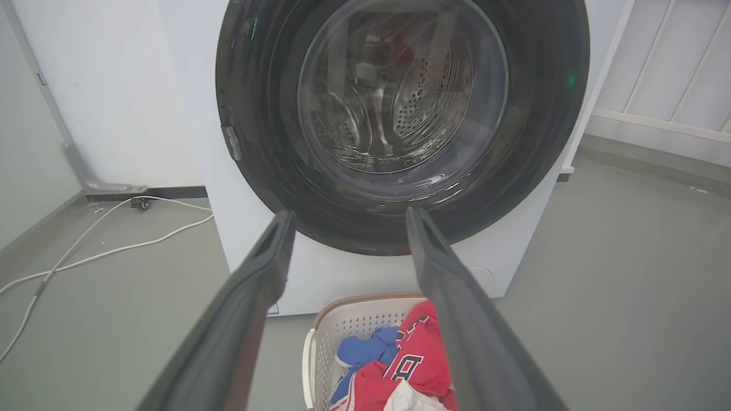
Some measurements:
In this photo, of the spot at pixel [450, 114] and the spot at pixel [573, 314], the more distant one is the spot at pixel [573, 314].
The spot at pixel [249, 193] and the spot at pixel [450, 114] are 353 mm apart.
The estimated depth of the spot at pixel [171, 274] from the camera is 755 mm.
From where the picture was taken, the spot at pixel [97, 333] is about 602 mm away.
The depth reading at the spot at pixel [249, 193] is 446 mm.
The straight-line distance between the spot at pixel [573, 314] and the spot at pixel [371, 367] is 543 mm.
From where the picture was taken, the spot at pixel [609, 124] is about 1550 mm away.
